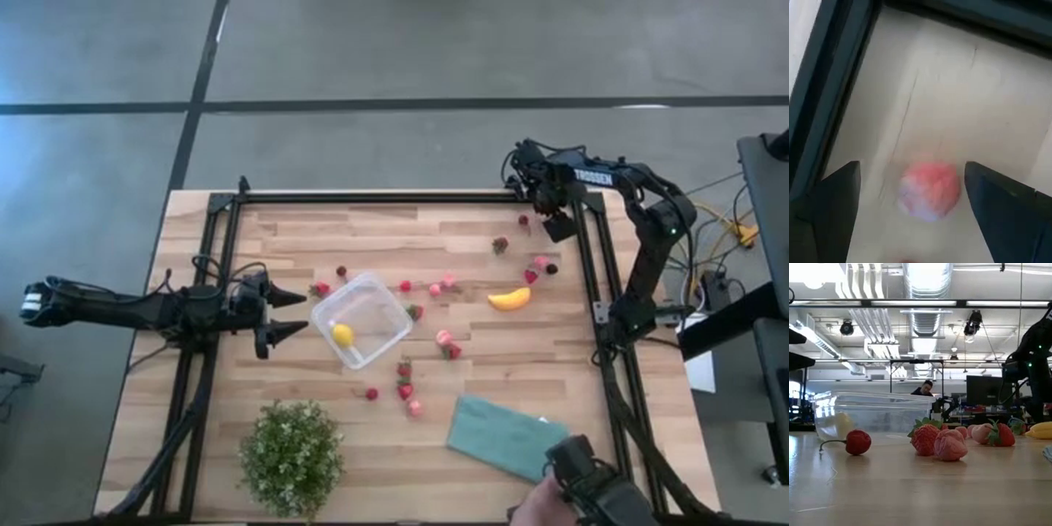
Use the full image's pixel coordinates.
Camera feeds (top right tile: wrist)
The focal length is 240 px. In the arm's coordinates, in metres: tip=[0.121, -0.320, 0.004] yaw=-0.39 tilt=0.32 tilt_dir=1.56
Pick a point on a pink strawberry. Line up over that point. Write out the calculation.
Pink strawberry: pixel (931, 189)
Spot straight below the gripper: (921, 168)
Offset right in the picture ≈ 0.005 m
Offset up in the picture ≈ -0.010 m
Picture right, in the arm's axes = (cos(yaw), sin(yaw)) = (cos(-0.39), sin(-0.39)) = (0.925, -0.380)
Picture up, in the arm's axes = (-sin(yaw), cos(yaw)) = (0.380, 0.925)
Move = offset right * picture right + offset up * picture up = 0.005 * (0.925, -0.380) + (-0.010) * (0.380, 0.925) = (0.001, -0.011) m
Goal = tip + move = (0.121, -0.320) + (0.001, -0.011) = (0.122, -0.331) m
Distance to move = sqrt(0.001^2 + (-0.011)^2) = 0.011 m
Lined up to begin with (within 0.02 m)? 0.011 < 0.02, so yes
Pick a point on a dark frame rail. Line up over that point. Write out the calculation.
Dark frame rail: pixel (821, 87)
Spot straight below the gripper: (921, 168)
Offset right in the picture ≈ -0.042 m
Offset up in the picture ≈ 0.037 m
Picture right, in the arm's axes = (cos(yaw), sin(yaw)) = (cos(-0.39), sin(-0.39)) = (0.925, -0.380)
Picture up, in the arm's axes = (-sin(yaw), cos(yaw)) = (0.380, 0.925)
Move = offset right * picture right + offset up * picture up = -0.042 * (0.925, -0.380) + 0.037 * (0.380, 0.925) = (-0.025, 0.050) m
Goal = tip + move = (0.121, -0.320) + (-0.025, 0.050) = (0.096, -0.270) m
Distance to move = sqrt((-0.025)^2 + 0.050^2) = 0.056 m
Lined up to begin with (within 0.02 m)? 0.056 >= 0.02, so no
